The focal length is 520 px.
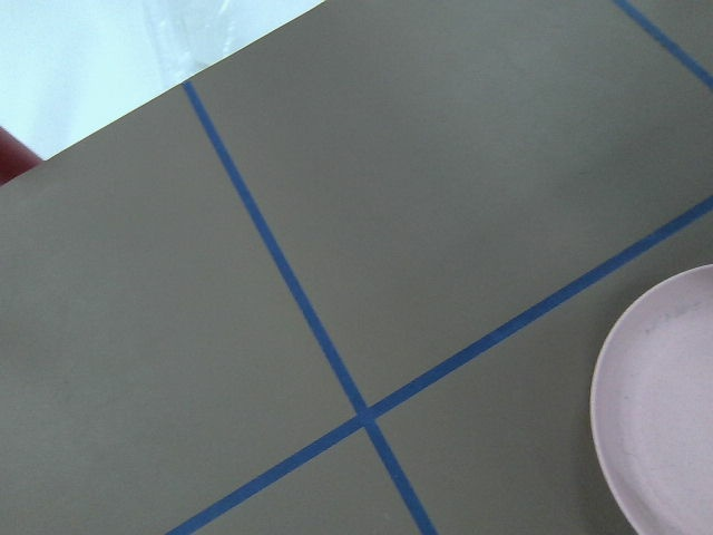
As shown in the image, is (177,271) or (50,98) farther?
(50,98)

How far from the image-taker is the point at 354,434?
0.394 metres

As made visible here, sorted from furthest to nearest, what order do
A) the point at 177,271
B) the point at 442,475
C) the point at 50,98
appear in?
the point at 50,98 → the point at 177,271 → the point at 442,475

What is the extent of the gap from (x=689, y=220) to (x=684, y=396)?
143 mm

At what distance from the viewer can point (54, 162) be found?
20.33 inches

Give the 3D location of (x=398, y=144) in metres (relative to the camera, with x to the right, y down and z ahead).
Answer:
(0.038, -0.116, 0.475)

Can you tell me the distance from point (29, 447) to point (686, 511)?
0.499 meters

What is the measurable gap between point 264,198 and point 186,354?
0.153 metres

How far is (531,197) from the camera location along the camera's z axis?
1.451 feet

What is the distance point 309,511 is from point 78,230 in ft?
1.083

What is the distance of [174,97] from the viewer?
0.524 m

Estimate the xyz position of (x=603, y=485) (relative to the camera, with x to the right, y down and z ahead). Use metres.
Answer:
(0.174, 0.151, 0.364)

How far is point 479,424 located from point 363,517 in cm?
10.8

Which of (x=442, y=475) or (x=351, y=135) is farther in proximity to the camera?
(x=351, y=135)

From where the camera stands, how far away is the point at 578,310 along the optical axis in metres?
0.406

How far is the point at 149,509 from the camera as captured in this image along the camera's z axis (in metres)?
0.394

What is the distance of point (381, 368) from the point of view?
0.409 meters

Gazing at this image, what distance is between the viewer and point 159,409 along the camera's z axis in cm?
42.0

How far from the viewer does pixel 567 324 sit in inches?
15.90

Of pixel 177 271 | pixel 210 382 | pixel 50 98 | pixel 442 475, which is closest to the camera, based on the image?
pixel 442 475

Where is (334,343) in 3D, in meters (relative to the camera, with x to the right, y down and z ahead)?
(-0.018, 0.059, 0.420)

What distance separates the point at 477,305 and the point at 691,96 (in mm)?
273

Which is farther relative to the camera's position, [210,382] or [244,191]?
[244,191]
